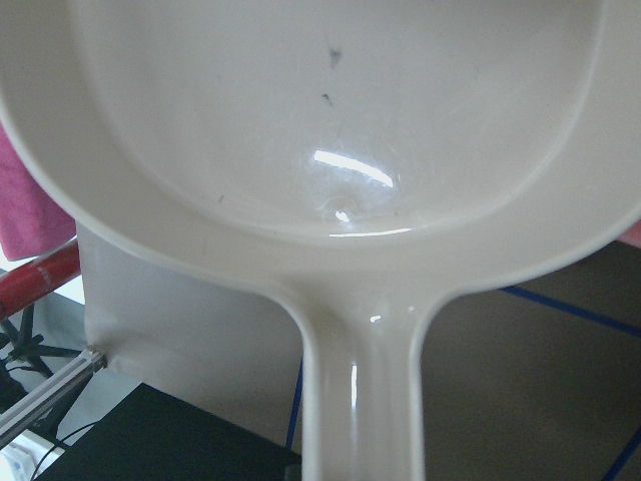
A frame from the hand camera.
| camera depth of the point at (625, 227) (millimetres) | 128 |
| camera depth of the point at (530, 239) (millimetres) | 142 |
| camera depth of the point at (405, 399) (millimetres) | 115 |
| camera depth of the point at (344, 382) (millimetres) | 119 |
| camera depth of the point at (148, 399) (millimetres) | 887 |
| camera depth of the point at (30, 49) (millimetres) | 149 |
